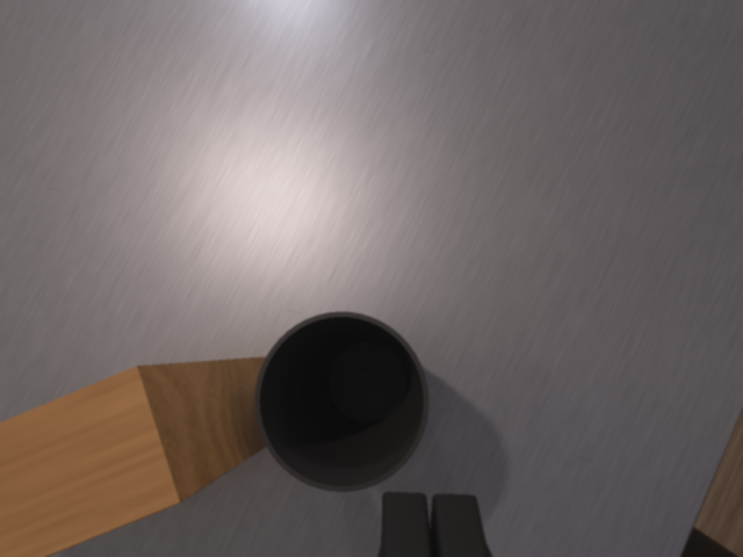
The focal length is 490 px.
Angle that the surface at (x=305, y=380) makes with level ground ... 83 degrees
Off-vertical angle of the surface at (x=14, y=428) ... 90 degrees
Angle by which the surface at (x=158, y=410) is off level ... 90 degrees
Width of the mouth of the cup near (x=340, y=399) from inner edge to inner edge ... 66 mm
